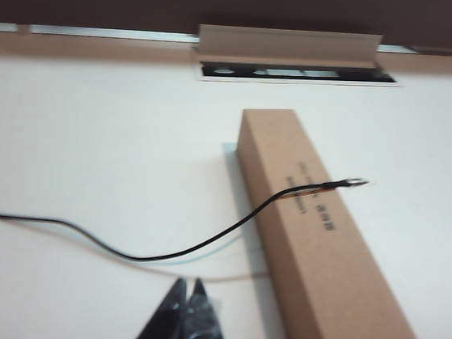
Query: Project the fingertip-to-cardboard box at (x=334, y=294) vector onto the approach axis: how long is it, in m?
Result: About 0.112 m
Query: Aligning with the cardboard box at (x=334, y=294). Lateral correction? Vertical correction, in m?
Result: 0.085 m right, then 0.138 m down
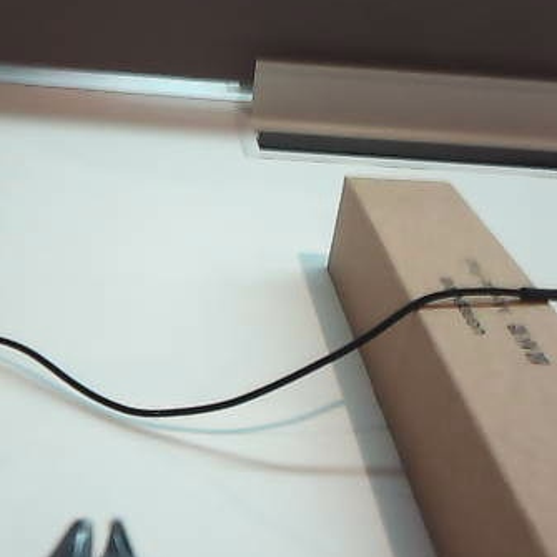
Query: Project the fingertip-to-cardboard box at (x=554, y=502) vector onto the approach axis: how long is it, in m?
Result: About 0.106 m
